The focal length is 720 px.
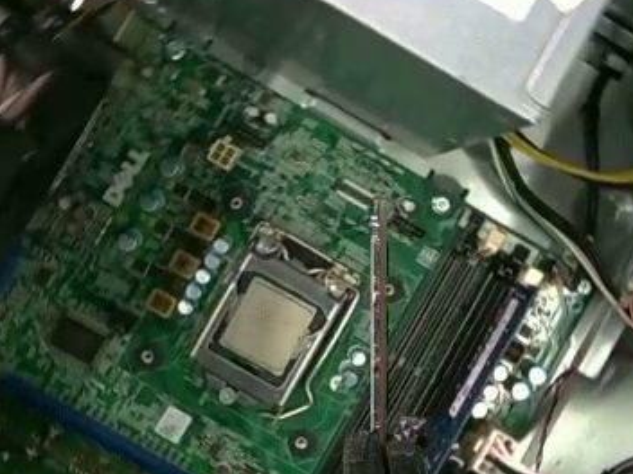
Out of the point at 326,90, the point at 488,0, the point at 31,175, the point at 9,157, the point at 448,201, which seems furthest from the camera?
the point at 448,201

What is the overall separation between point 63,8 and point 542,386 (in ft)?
0.824

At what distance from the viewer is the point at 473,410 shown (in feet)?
0.992

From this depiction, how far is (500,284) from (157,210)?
0.149m

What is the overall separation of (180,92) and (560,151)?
6.75 inches

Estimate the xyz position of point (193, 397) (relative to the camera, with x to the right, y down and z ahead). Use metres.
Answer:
(-0.052, 0.068, 0.311)

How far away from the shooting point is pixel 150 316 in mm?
309

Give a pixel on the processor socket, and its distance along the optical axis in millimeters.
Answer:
[267, 324], 303 millimeters

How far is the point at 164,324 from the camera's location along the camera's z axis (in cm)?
30.9

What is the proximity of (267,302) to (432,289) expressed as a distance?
0.230 ft

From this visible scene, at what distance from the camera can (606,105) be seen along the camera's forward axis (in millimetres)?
319

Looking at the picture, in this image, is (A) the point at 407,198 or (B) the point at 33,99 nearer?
(B) the point at 33,99

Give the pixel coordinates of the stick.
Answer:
[378, 320]

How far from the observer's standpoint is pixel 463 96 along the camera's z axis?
17.7 cm

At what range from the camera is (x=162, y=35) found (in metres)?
0.303

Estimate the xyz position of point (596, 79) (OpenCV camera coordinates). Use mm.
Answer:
(128, -72, 317)

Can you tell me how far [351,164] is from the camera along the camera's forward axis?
30.8 centimetres

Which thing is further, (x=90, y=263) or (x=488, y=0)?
(x=90, y=263)

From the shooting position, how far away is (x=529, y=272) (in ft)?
0.945
